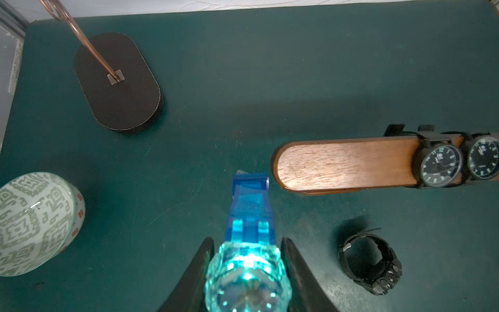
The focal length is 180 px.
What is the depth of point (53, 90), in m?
0.333
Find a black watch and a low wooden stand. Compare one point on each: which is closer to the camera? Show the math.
Black watch: at (382, 278), depth ~ 23.0 cm
Low wooden stand: at (350, 165), depth ~ 16.3 cm
Depths: 16.3 < 23.0
Answer: low wooden stand
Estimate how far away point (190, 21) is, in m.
0.392
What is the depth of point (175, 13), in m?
0.396
